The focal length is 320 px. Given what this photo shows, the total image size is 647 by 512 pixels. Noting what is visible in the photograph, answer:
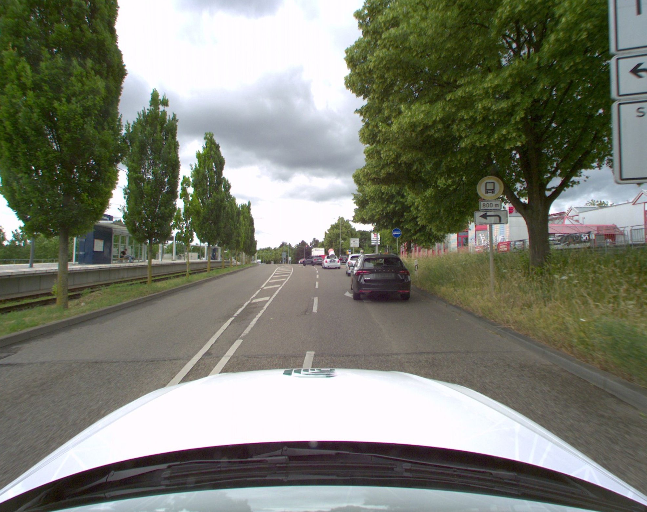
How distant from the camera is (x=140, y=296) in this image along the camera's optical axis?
1027 cm

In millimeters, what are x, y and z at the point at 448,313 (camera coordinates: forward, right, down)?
(7744, 2939, 1351)

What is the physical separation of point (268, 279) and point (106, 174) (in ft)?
36.8

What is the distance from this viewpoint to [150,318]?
7506 mm

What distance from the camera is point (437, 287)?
10.2 meters

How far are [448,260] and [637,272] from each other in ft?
23.3

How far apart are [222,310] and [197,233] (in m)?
17.5

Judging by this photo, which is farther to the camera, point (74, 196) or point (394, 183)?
point (394, 183)

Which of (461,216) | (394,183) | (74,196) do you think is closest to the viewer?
(74,196)

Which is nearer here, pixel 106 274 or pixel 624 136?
pixel 624 136

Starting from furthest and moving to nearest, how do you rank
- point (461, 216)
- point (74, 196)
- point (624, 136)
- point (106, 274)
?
point (106, 274) → point (461, 216) → point (74, 196) → point (624, 136)

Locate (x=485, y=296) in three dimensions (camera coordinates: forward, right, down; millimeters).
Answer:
(7223, 3539, 877)

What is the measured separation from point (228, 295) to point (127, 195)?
720cm

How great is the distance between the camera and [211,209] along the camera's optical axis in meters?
23.7

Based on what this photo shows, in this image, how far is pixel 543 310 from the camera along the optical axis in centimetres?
542

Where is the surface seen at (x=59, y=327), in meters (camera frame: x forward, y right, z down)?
(6.38, -5.57, 1.50)

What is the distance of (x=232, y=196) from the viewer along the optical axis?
3024cm

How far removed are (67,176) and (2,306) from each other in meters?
6.91

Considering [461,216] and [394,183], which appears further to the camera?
[394,183]

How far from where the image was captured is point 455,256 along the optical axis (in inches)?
566

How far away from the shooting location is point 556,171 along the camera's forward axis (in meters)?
8.80

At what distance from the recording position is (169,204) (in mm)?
14020

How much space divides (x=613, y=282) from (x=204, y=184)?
23771 mm
